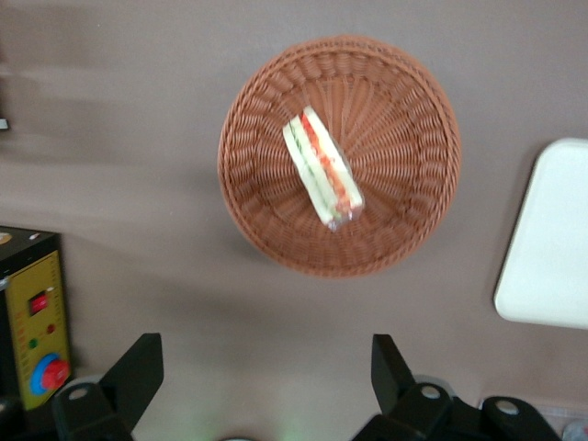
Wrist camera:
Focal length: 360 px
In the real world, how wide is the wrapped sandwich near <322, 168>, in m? 0.054 m
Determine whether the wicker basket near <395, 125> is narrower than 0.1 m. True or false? false
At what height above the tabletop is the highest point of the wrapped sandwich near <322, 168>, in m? 0.130 m
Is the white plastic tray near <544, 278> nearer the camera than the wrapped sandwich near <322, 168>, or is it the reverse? the wrapped sandwich
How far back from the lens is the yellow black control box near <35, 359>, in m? 0.503 m
